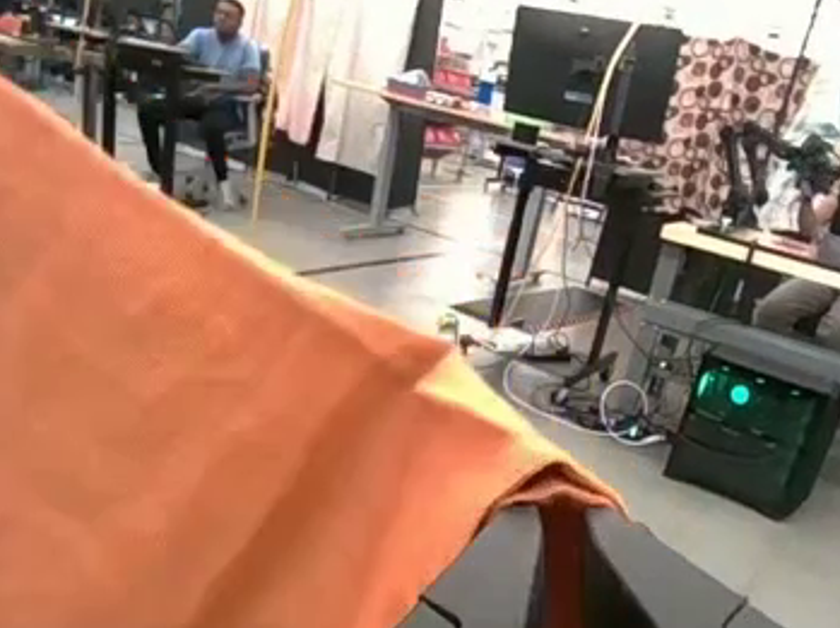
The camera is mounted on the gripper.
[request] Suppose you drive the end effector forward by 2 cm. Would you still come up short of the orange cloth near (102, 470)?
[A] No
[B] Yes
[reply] [B] Yes
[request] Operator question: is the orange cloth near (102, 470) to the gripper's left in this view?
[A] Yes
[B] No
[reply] [A] Yes
